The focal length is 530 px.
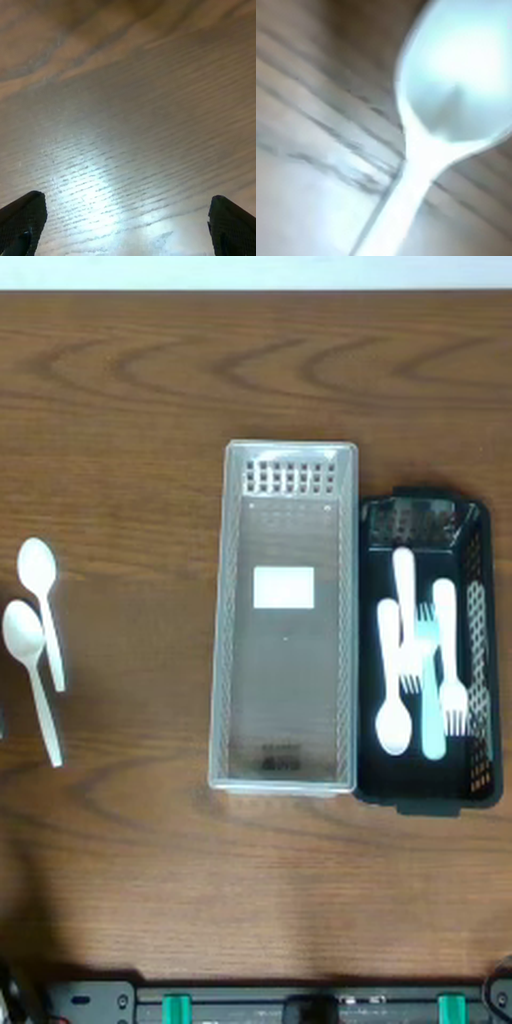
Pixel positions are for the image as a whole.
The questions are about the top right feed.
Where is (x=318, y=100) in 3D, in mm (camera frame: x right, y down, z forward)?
(-18, -8, 157)

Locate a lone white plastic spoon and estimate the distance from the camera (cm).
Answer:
(480, 58), 14.3 cm

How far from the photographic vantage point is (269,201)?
0.557 feet

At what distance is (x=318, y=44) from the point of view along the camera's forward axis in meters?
0.152

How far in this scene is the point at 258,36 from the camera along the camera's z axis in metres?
0.153

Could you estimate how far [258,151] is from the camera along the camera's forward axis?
0.164m

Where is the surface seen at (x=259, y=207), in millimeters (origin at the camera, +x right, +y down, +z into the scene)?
(-37, 25, 171)

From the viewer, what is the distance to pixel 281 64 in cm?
15.5

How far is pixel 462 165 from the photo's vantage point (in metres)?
0.159

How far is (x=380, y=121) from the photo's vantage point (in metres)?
0.157

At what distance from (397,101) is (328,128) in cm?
2.2

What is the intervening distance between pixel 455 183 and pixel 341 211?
0.120ft

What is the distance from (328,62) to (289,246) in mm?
62

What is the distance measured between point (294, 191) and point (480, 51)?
71 mm

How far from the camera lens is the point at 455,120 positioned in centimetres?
14.9
